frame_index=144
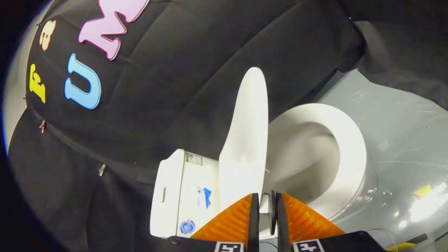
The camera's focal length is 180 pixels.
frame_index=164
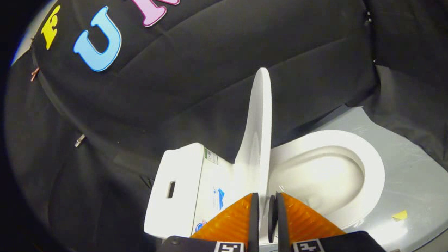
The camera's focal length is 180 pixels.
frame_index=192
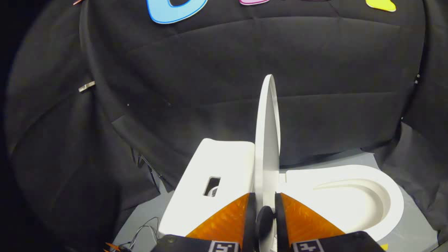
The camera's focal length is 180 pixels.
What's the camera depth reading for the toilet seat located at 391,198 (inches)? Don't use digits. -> thirteen inches
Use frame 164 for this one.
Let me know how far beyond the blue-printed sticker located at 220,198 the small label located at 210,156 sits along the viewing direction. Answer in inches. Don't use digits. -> three inches
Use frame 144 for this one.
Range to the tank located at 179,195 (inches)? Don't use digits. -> nineteen inches
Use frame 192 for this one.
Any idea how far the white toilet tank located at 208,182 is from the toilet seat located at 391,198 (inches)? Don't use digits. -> twenty-three inches
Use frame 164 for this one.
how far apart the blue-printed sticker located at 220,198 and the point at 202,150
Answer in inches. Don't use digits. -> seven inches
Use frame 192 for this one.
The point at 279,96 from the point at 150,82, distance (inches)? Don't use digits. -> twenty-four inches
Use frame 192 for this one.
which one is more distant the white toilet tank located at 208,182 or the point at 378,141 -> the point at 378,141
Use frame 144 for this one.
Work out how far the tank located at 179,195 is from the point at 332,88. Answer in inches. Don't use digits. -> thirty-six inches
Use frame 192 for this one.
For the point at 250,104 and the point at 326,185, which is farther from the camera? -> the point at 250,104
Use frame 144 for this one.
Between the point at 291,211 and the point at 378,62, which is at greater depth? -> the point at 378,62
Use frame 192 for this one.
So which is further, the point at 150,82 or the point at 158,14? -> the point at 150,82
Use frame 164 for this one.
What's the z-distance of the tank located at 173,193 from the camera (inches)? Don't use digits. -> eighteen inches
